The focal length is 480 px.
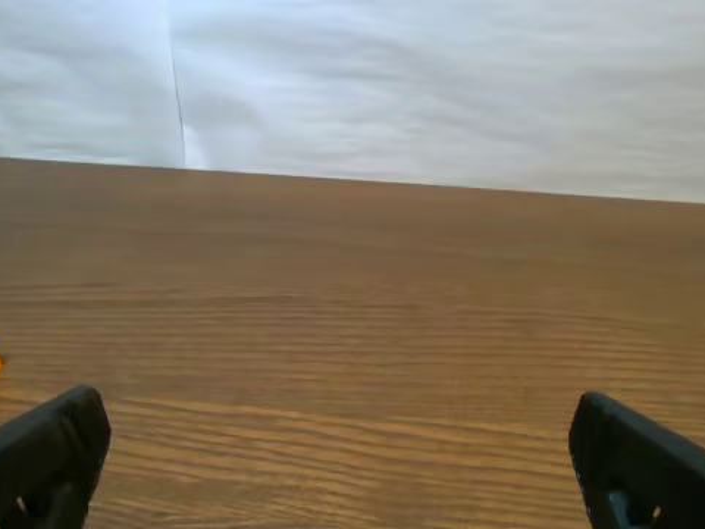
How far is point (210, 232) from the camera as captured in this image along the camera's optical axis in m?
0.50

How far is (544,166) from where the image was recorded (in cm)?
61.1

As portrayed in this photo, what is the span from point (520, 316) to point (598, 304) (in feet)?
0.26

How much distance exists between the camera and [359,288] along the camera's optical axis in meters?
0.43

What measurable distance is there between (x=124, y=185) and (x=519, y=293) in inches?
18.40

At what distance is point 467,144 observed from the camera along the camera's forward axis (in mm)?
599

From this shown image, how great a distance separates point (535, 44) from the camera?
1.756ft

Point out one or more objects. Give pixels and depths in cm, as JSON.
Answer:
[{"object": "white wall", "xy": [458, 88], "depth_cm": 56.4}]

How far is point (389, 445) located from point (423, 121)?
16.23 inches

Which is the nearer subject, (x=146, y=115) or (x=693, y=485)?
(x=693, y=485)

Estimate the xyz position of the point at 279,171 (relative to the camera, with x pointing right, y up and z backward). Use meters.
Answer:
(-0.095, 0.122, -0.628)

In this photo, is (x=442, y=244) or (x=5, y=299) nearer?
(x=5, y=299)

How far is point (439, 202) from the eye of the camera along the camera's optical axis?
1.930 ft

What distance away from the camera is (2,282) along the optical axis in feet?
1.33

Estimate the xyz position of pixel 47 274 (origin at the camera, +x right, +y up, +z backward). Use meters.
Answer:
(-0.273, -0.008, -0.419)

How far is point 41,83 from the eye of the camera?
581mm

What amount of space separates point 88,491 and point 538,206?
0.59 metres

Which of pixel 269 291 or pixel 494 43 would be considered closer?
pixel 269 291
